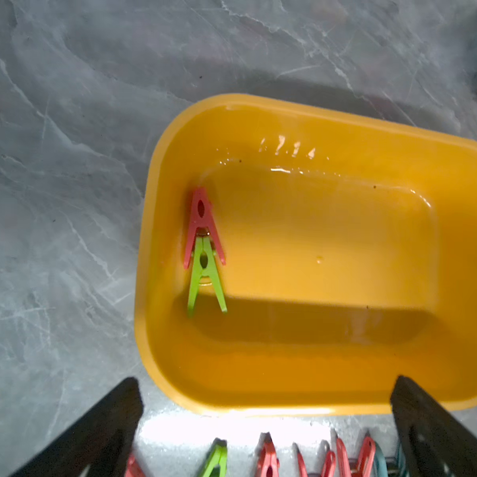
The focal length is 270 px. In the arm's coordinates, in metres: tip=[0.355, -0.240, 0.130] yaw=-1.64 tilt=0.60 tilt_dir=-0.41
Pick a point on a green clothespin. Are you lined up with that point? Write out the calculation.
Green clothespin: at (203, 251)
Going straight down, the gripper lands at: (239, 324)
Error right in the image ≈ -0.027 m
Error up in the image ≈ 0.052 m
Image right, in the arm's axes = (cos(yaw), sin(yaw)) = (cos(-1.64), sin(-1.64)) = (-0.069, -0.998)
Image up, in the arm's axes = (-sin(yaw), cos(yaw)) = (0.998, -0.069)
Move = error right × image right + error up × image up = -0.027 × (-0.069, -0.998) + 0.052 × (0.998, -0.069) = (0.054, 0.023) m
Target = tip + move = (0.355, -0.240) + (0.054, 0.023) = (0.409, -0.217) m
Length of the move = √(0.054² + 0.023²) = 0.059 m
Lined up (within 0.02 m)? 0.059 ≥ 0.02, so no
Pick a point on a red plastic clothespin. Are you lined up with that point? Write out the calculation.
Red plastic clothespin: at (267, 461)
Going straight down, the gripper lands at: (239, 324)
Error right in the image ≈ 0.022 m
Error up in the image ≈ -0.095 m
Image right, in the arm's axes = (cos(yaw), sin(yaw)) = (cos(-1.64), sin(-1.64)) = (-0.069, -0.998)
Image up, in the arm's axes = (-sin(yaw), cos(yaw)) = (0.998, -0.069)
Move = error right × image right + error up × image up = 0.022 × (-0.069, -0.998) + (-0.095) × (0.998, -0.069) = (-0.096, -0.015) m
Target = tip + move = (0.355, -0.240) + (-0.096, -0.015) = (0.259, -0.255) m
Length of the move = √((-0.096)² + (-0.015)²) = 0.097 m
Lined up (within 0.02 m)? 0.097 ≥ 0.02, so no
